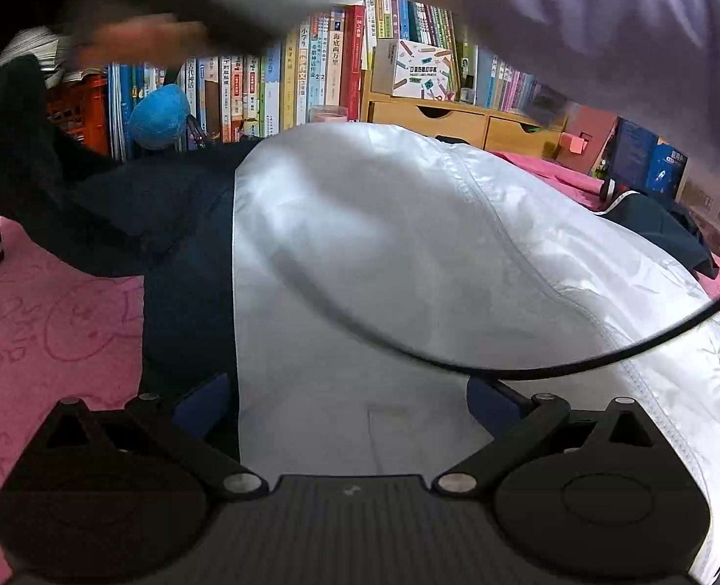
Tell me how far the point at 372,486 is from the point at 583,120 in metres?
0.812

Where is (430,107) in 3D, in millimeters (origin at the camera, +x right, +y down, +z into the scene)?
(117, -300, 538)

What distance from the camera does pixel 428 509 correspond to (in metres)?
0.054

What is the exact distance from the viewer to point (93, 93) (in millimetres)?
297

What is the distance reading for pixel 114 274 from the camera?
207 mm

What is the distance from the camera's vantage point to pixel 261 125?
1.600ft

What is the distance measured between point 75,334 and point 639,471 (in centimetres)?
24.0

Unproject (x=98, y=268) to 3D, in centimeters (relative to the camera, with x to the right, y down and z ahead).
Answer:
(-18.1, -1.6, 20.7)

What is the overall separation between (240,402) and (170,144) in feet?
1.186

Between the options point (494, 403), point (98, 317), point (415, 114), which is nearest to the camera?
point (494, 403)

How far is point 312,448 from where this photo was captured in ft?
0.405

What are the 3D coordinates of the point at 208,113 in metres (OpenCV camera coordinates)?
(-0.207, -0.247, 0.431)

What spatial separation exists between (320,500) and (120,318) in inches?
6.93

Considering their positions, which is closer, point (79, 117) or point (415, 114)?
point (79, 117)

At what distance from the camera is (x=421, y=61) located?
19.23 inches

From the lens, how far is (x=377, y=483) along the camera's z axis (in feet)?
0.202

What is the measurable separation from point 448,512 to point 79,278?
25.9 cm

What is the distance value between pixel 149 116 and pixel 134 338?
0.944 feet

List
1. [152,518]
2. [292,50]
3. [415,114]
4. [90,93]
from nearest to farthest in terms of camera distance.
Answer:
[152,518] → [90,93] → [292,50] → [415,114]

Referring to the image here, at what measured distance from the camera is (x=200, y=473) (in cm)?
6.1

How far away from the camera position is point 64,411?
68 millimetres

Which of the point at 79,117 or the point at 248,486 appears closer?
the point at 248,486

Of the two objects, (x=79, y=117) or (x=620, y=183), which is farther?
(x=620, y=183)
